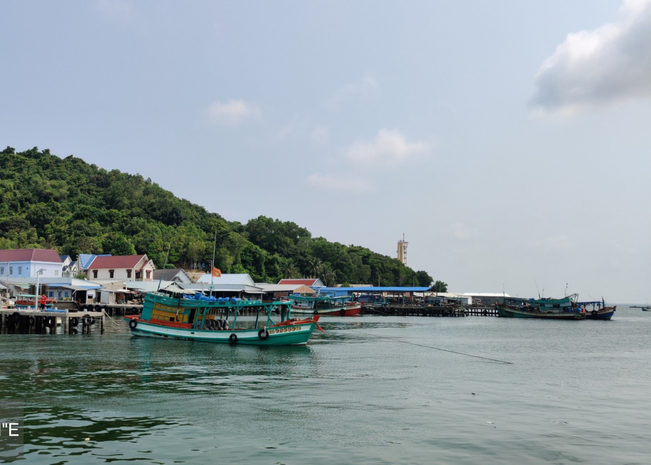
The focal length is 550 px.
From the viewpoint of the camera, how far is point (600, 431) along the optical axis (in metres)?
16.6

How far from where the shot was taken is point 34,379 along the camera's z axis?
74.9 feet

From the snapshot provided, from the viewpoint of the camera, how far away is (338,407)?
750 inches

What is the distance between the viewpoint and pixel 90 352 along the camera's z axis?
109 ft

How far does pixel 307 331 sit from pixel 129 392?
19.0 metres

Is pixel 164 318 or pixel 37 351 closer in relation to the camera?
pixel 37 351

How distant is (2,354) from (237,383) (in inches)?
626

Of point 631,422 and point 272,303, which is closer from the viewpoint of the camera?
point 631,422

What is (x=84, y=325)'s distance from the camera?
151ft

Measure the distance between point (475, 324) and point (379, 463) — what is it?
64.4m

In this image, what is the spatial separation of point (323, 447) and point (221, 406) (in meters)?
5.75

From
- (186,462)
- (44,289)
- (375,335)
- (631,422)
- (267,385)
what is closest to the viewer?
(186,462)

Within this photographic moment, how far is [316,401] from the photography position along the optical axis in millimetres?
20078

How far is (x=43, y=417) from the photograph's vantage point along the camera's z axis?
16.6 metres

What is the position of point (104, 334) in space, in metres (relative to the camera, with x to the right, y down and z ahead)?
(-18.41, 8.52, 45.62)

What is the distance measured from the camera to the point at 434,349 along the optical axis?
40.1 meters

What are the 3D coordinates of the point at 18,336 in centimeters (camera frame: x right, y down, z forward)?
(-2346, 793, 4181)

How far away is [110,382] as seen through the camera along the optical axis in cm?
2292

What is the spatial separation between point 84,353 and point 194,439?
20.8 metres

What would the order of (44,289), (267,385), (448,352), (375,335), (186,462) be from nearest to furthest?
(186,462)
(267,385)
(448,352)
(375,335)
(44,289)

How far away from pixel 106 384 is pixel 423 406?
41.9ft

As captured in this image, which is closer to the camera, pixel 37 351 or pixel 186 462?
pixel 186 462

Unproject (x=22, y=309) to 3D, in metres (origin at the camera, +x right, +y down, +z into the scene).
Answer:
(-27.24, 6.90, 49.25)
